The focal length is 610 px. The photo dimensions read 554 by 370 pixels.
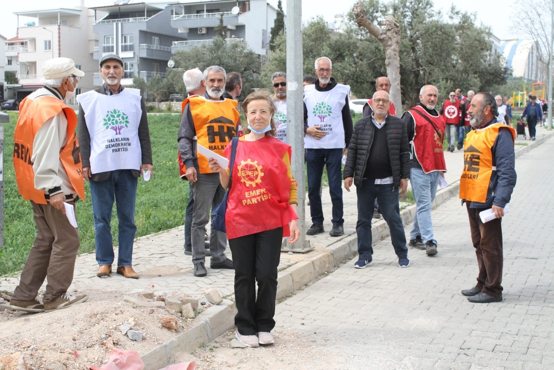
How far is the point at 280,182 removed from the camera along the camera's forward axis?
468cm

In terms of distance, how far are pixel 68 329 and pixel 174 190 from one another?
810cm

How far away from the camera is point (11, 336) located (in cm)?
406

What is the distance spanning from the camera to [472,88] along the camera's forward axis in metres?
35.8

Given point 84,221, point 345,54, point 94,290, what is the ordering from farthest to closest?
point 345,54, point 84,221, point 94,290

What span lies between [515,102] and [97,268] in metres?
58.4

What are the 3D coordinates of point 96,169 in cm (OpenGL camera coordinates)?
(-176, 15, -591)

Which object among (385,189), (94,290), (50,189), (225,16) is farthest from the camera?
(225,16)

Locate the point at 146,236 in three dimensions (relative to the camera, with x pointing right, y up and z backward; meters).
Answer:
(-1.83, -0.73, -8.55)

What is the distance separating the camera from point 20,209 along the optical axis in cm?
1001

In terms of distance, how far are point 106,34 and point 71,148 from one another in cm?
7500

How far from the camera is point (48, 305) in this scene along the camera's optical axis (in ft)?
16.2

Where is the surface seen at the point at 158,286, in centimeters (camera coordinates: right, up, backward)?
(-114, -98, -586)

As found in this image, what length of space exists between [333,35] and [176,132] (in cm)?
1681

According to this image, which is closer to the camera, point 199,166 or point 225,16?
point 199,166

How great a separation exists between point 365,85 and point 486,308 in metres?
32.5

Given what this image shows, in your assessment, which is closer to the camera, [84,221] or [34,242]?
[34,242]

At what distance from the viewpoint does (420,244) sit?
27.5ft

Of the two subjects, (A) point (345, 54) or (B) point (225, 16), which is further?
(B) point (225, 16)

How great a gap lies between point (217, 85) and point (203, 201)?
1.22 m

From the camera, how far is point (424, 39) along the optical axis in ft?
115

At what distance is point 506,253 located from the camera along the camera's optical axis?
7984mm

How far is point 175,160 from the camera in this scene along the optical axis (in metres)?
16.6
